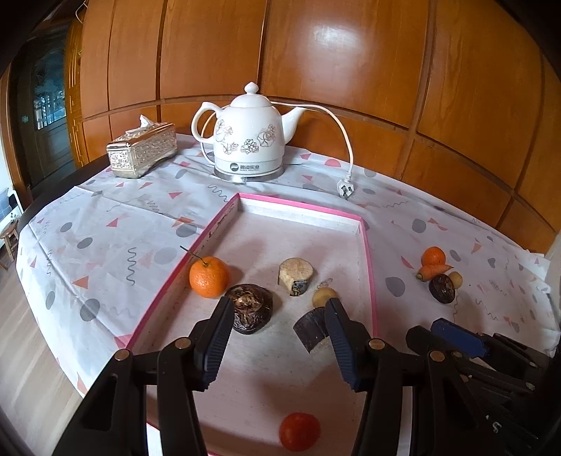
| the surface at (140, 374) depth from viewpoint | 60 millimeters |
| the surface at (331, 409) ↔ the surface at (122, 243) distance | 318 millimeters |
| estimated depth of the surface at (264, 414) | 124 millimeters |
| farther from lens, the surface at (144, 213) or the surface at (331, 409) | the surface at (144, 213) |
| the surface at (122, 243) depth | 249 millimeters |
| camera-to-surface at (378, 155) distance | 447 millimeters |
